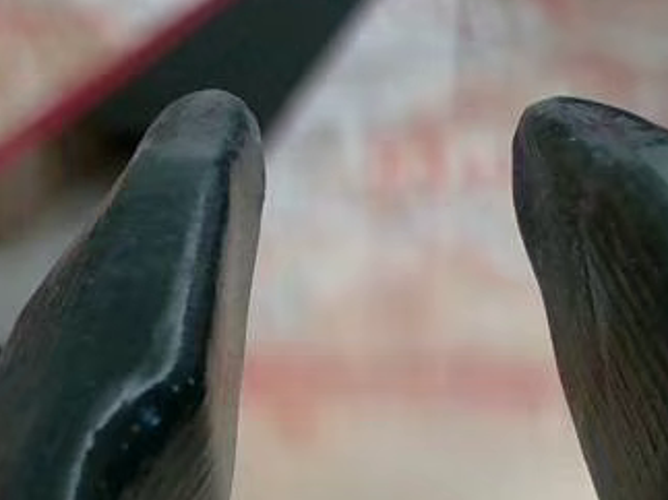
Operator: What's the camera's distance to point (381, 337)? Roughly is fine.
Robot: ~33 cm
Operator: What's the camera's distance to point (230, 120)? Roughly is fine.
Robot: ~8 cm
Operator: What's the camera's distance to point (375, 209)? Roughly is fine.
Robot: ~42 cm
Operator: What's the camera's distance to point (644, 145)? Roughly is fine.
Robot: ~8 cm
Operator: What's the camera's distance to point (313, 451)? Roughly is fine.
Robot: ~28 cm
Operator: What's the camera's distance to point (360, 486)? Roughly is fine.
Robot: ~27 cm
